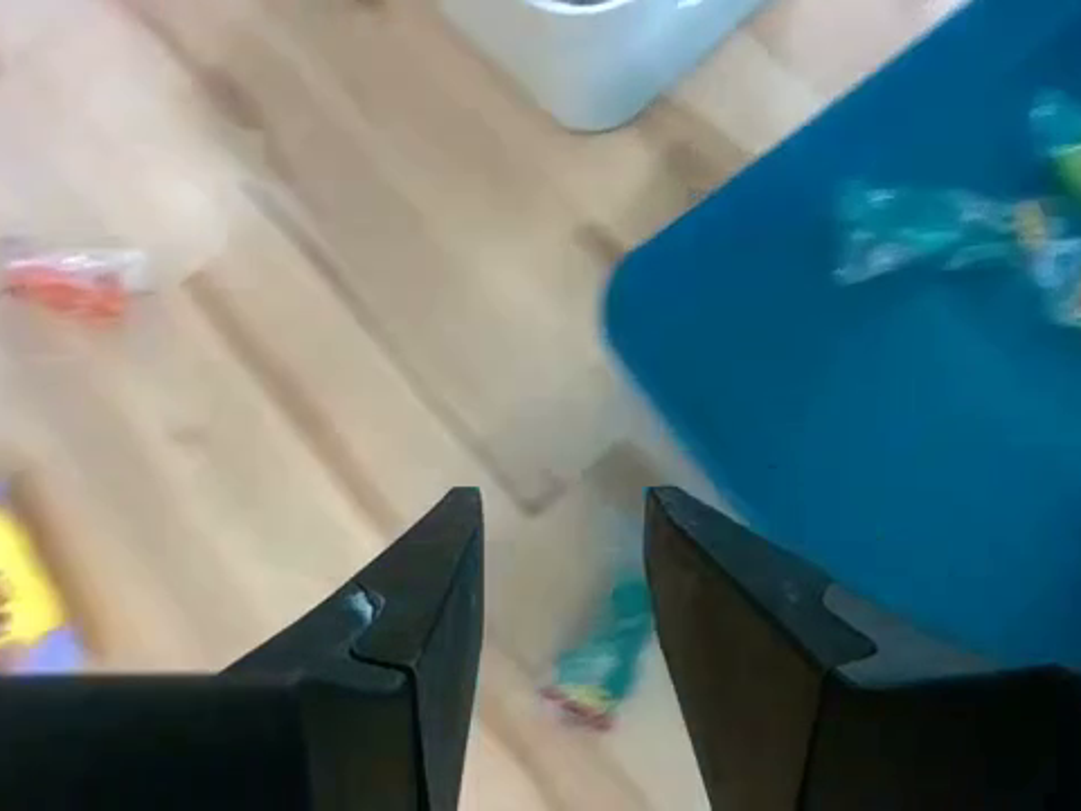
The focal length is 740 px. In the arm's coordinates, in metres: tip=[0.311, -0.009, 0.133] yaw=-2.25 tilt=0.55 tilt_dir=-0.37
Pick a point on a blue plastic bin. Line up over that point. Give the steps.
Blue plastic bin: pixel (937, 438)
Going straight down, the gripper lands at: (622, 524)
Error right in the picture ≈ 0.102 m
Error up in the picture ≈ 0.027 m
Picture right, in the arm's axes = (cos(yaw), sin(yaw)) = (cos(-2.25), sin(-2.25)) = (-0.628, -0.778)
Picture up, in the arm's axes = (-sin(yaw), cos(yaw)) = (0.778, -0.628)
Move = error right × picture right + error up × picture up = 0.102 × (-0.628, -0.778) + 0.027 × (0.778, -0.628) = (-0.043, -0.096) m
Goal = tip + move = (0.311, -0.009) + (-0.043, -0.096) = (0.268, -0.105) m
Length of the move = √((-0.043)² + (-0.096)²) = 0.105 m
Lined up already (within 0.02 m)? 0.105 ≥ 0.02, so no
